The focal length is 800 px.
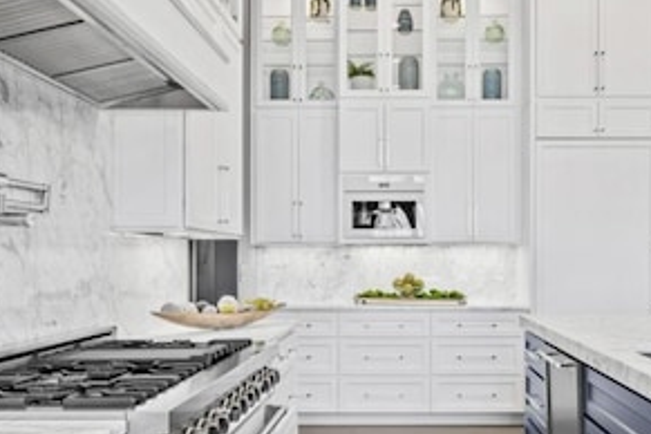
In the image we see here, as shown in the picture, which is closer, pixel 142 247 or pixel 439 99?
pixel 142 247

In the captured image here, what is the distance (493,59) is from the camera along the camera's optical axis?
587 centimetres

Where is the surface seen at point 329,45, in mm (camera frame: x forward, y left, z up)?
(5981, -53, 1238)

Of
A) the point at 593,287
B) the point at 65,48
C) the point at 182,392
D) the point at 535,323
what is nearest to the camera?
the point at 182,392

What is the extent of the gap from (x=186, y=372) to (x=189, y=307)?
1.68 m

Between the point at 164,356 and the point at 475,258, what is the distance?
380cm

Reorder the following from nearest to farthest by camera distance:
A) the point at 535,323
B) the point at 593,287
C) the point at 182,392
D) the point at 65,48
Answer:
the point at 182,392, the point at 65,48, the point at 535,323, the point at 593,287

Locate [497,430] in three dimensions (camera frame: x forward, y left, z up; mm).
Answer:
(5242, -1170, -1449)

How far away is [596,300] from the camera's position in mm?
5282

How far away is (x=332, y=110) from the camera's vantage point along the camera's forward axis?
584cm

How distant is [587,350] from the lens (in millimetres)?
2512

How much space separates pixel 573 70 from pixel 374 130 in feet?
4.70

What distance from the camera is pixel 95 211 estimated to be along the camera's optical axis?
313 cm

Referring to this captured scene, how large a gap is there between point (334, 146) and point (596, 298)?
213 centimetres

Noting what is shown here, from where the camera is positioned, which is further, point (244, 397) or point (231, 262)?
point (231, 262)

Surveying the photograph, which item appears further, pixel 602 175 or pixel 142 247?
pixel 602 175

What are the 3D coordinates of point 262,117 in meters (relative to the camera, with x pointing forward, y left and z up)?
(5.88, 0.43, 0.70)

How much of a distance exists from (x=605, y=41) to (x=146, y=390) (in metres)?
4.54

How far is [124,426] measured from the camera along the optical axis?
5.17 feet

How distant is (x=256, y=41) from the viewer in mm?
5955

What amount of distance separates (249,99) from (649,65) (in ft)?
9.23

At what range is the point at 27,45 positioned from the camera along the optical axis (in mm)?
2256

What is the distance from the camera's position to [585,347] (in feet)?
8.36
